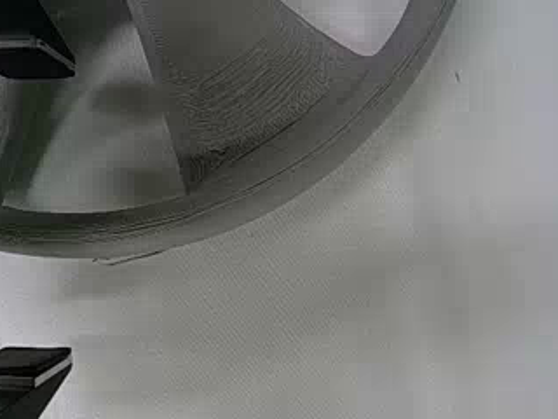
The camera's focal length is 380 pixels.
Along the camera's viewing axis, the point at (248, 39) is 155 millimeters out.
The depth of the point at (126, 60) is 166 millimeters.
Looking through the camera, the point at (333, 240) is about 170 millimeters away.
